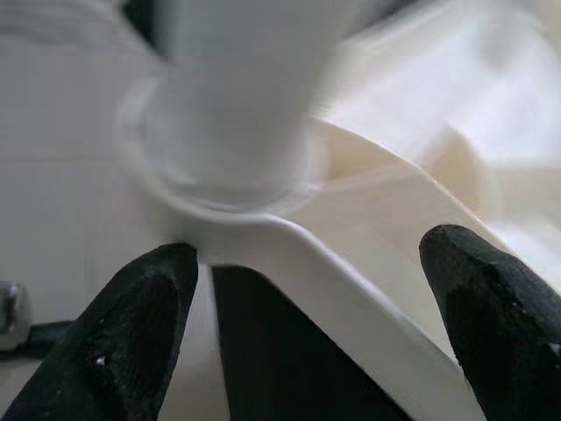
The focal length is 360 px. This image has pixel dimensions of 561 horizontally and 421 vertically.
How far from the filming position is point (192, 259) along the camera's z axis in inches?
3.43

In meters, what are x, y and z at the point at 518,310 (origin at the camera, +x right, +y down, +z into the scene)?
(0.044, 0.019, 0.065)

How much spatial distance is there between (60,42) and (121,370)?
3.539 feet

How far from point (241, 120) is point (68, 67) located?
1.011m

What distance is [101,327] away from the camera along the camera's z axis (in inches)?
2.40

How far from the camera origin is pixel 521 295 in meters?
0.066

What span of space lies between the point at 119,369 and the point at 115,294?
1.4 centimetres

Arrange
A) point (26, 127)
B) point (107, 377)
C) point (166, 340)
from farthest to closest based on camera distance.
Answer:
point (26, 127)
point (166, 340)
point (107, 377)

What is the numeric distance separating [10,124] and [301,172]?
3.300 feet

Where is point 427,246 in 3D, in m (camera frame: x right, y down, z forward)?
(0.040, 0.011, 0.096)

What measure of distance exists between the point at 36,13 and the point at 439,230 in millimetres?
1165

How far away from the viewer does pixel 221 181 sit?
0.287 feet

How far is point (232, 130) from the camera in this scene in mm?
79

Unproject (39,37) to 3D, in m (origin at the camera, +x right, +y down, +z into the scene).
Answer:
(-0.603, -0.424, 0.887)

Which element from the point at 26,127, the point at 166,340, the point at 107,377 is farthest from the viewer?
the point at 26,127

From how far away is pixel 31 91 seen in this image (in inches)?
33.78

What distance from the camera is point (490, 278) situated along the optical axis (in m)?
0.073

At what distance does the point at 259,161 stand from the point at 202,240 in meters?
0.029

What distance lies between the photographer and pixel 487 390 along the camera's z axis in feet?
0.228

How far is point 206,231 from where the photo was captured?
98mm

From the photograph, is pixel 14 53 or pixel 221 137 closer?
pixel 221 137

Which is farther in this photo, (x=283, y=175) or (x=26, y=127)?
(x=26, y=127)

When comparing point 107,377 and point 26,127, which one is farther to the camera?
point 26,127
